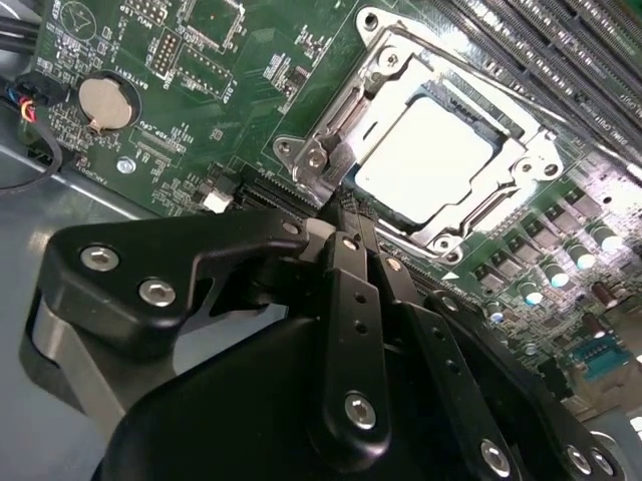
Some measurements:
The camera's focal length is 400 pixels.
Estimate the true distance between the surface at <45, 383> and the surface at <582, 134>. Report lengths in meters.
0.186 m or so.
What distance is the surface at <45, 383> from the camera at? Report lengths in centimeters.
7.8 cm or so.
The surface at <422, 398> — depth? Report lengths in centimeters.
The camera is 7.8 cm from the surface at <422, 398>.
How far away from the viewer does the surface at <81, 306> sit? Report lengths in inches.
2.6 in from the camera.
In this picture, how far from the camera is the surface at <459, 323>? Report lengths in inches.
The camera is 4.3 in from the surface at <459, 323>.
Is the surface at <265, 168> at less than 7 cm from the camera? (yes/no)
no
